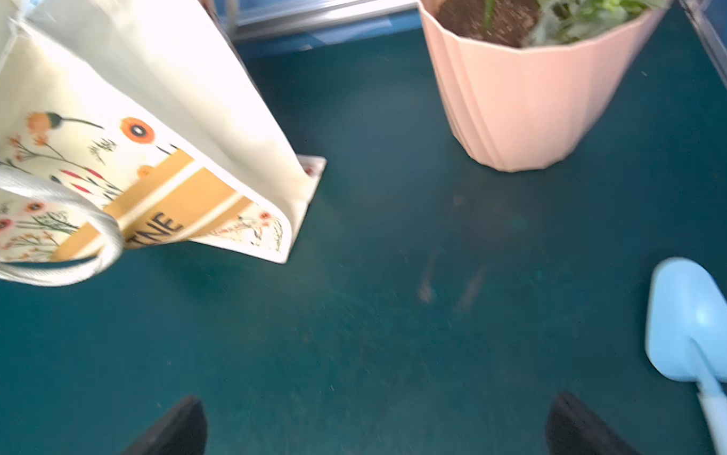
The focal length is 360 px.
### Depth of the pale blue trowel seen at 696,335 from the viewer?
29.8 cm.

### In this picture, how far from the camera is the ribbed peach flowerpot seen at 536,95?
28.6 cm.

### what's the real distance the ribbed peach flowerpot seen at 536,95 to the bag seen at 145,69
32.2 cm.

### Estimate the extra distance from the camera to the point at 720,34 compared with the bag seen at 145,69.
14.7 cm.

